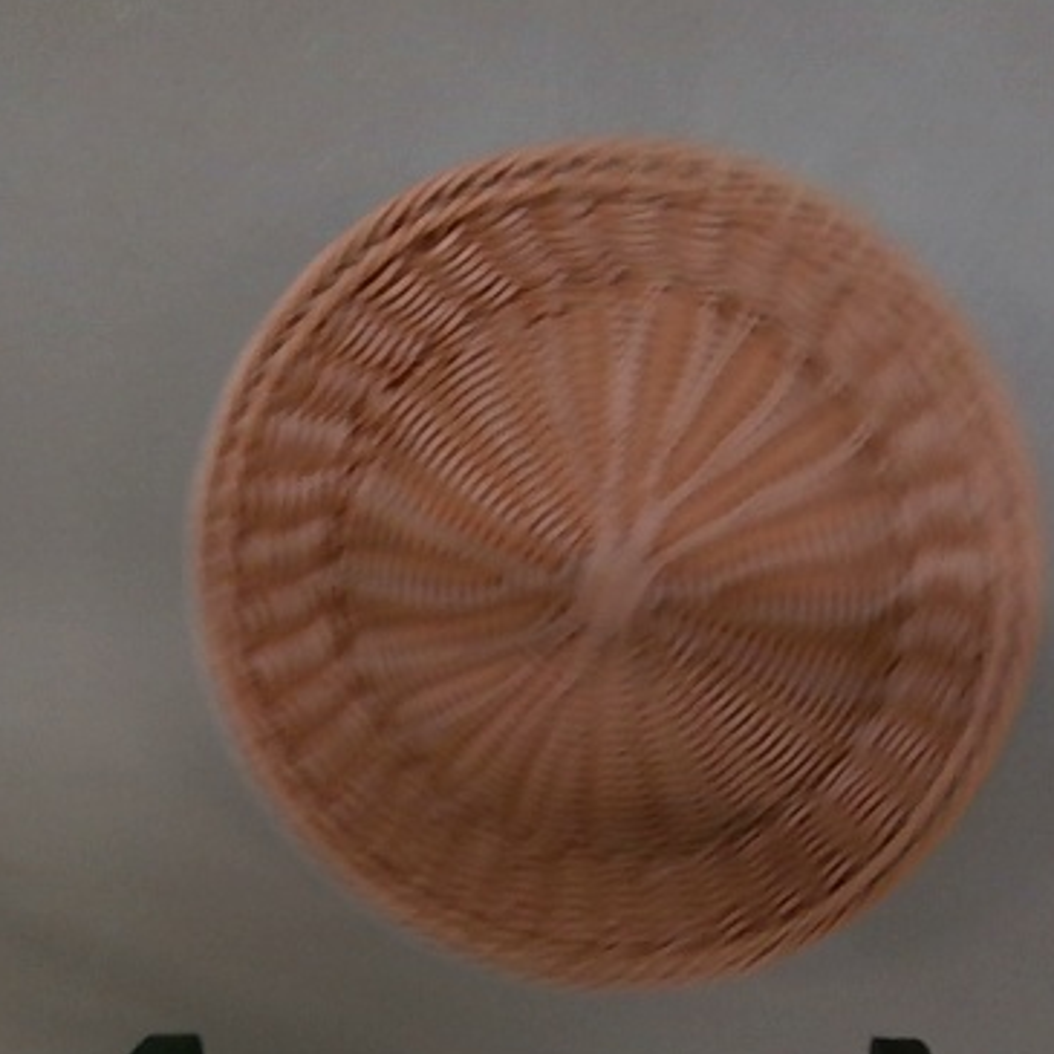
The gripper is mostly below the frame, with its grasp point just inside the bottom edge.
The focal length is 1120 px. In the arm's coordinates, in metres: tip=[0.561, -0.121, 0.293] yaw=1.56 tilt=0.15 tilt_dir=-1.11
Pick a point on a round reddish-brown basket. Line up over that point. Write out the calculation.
Round reddish-brown basket: at (616, 521)
Going straight down, the gripper lands at: (687, 663)
Error right in the image ≈ -0.027 m
Error up in the image ≈ 0.054 m
Image right, in the arm's axes = (cos(yaw), sin(yaw)) = (cos(1.56), sin(1.56)) = (0.011, 1.000)
Image up, in the arm's axes = (-sin(yaw), cos(yaw)) = (-1.000, 0.011)
Move = error right · image right + error up · image up = -0.027 · (0.011, 1.000) + 0.054 · (-1.000, 0.011) = (-0.054, -0.026) m
Goal = tip + move = (0.561, -0.121) + (-0.054, -0.026) = (0.507, -0.147) m
Length of the move = √((-0.054)² + (-0.026)²) = 0.060 m
Lined up already (within 0.02 m)? 0.060 ≥ 0.02, so no
